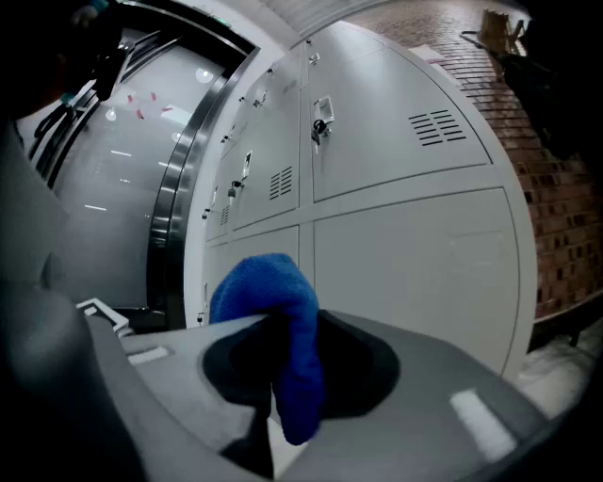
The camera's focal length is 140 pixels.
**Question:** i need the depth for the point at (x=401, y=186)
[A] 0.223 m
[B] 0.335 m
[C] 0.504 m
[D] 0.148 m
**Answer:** D

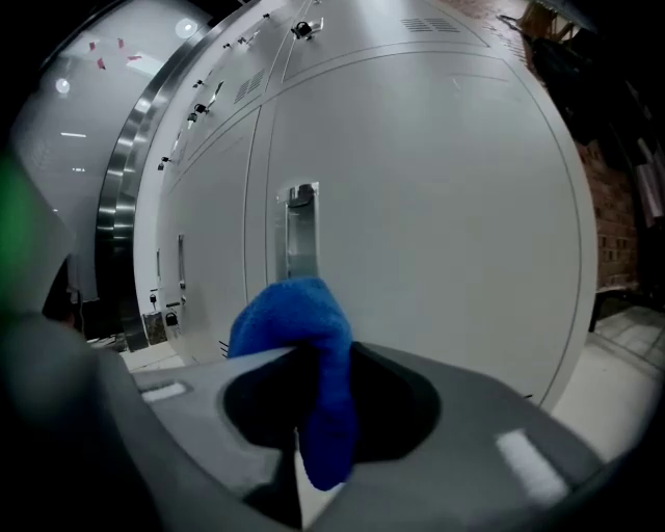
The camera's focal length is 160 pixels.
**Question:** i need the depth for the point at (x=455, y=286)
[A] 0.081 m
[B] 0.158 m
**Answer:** A

